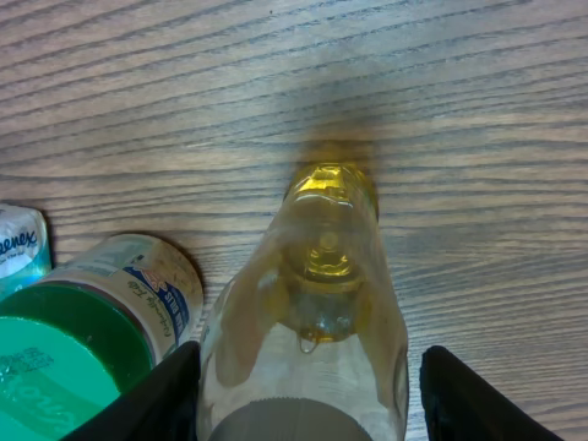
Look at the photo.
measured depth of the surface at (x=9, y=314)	5.4 inches
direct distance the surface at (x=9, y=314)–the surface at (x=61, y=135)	4.0 inches
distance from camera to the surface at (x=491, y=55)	6.6 inches
